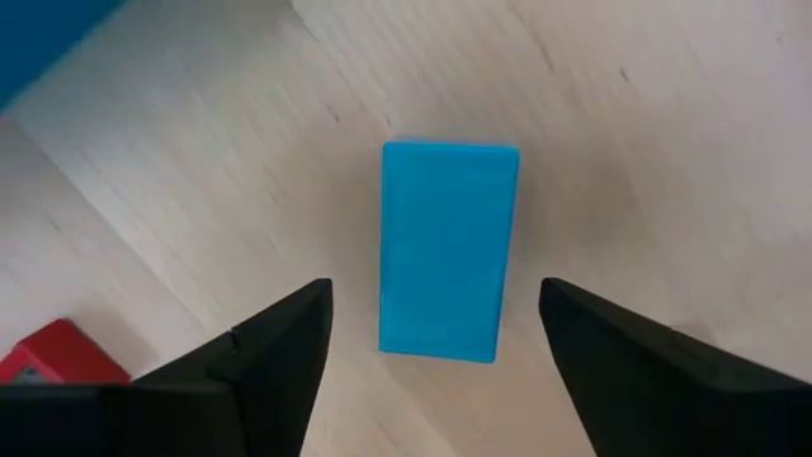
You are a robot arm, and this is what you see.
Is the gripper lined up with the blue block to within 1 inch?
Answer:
Yes.
